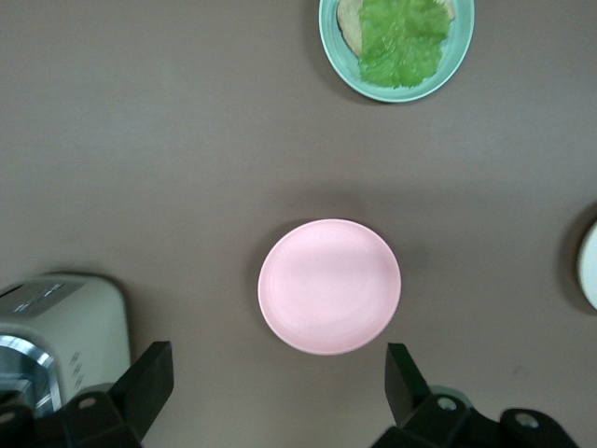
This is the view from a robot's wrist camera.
Input: is the pink plate at pixel [330, 275] less than 9 cm across
Output: No
Input: The pink plate at pixel [330, 275] is the goal: which vertical direction on screen gets the light blue plate at pixel [342, 60] there?
Output: Down
